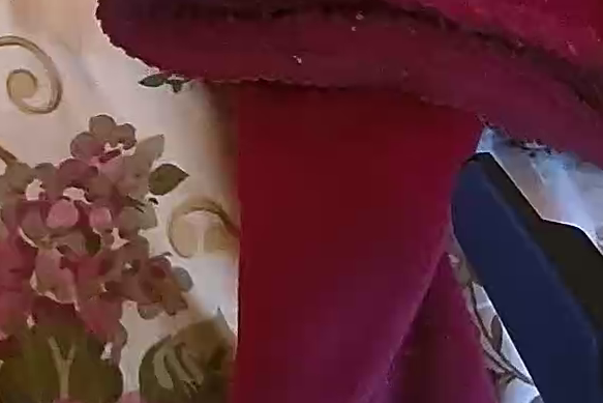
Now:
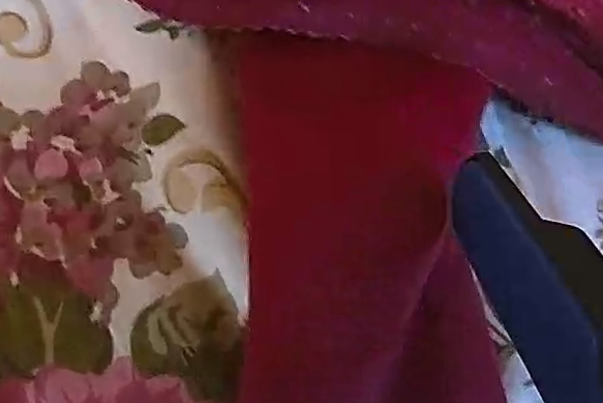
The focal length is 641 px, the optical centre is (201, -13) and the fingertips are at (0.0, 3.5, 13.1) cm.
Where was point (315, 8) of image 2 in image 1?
[308, 59]
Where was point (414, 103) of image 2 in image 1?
[406, 143]
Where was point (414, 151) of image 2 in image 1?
[407, 189]
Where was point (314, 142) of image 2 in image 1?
[309, 187]
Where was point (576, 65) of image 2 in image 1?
[569, 98]
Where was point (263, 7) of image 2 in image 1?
[258, 60]
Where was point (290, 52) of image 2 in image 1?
[286, 100]
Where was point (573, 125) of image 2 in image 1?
[569, 156]
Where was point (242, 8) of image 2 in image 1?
[238, 62]
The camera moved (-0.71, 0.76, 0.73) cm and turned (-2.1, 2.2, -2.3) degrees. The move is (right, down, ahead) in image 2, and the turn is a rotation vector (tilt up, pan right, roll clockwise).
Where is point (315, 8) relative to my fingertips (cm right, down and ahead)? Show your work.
Match in image 1: (308, 59)
Lens distortion: small
Without the rotation = (308, 59) rotated by (2.1, -2.2, 2.3) degrees = (280, 39)
Parallax in x = 280 − 315 = -35 px
Pixels from centre = 280 − 201 = 79 px
Depth = (focal length × move right − pixels from centre × move ahead) / parallax = (641 × (-0.71) − 79 × 0.73) / (-35) = (-455.11 − 57.67) / (-35) = -512.78 / (-35) = 14.7 cm
Right of the camera = (x − centre x) × depth / focal length = (315 − 201) × 14.7 / 641 = 2.6 cm
Down from the camera = (y − centre y) × depth / focal length = (8 − (-13)) × 14.7 / 641 = 0.5 cm
From the fingertips = (right, down, depth) − fingertips = (2.6, 0.5, 14.7) − (0.0, 3.5, 13.1) = (2.6, -3.0, 1.6) cm
If I closed now, would that point be between the fingertips? no
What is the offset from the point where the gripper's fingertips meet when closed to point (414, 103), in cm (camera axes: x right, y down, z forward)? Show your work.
Match in image 1: (406, 143)
Lens distortion: significant, but it mostly cancels in the depth
Without the rotation = (406, 143) rotated by (2.1, -2.2, 2.3) degrees = (372, 124)
Parallax in x = 372 − 414 = -42 px
Pixels from centre = 372 − 201 = 171 px
Depth = (focal length × move right − pixels from centre × move ahead) / parallax = (641 × (-0.71) − 171 × 0.73) / (-42) = (-455.11 − 124.83) / (-42) = -579.94 / (-42) = 13.8 cm
Right of the camera ≈ 4.8 cm
Down from the camera ≈ 2.6 cm
From the fingertips = (right, down, depth) − fingertips = (4.8, 2.6, 13.8) − (0.0, 3.5, 13.1) = (4.8, -0.9, 0.7) cm
If I closed now, would that point be between the fingertips? maybe
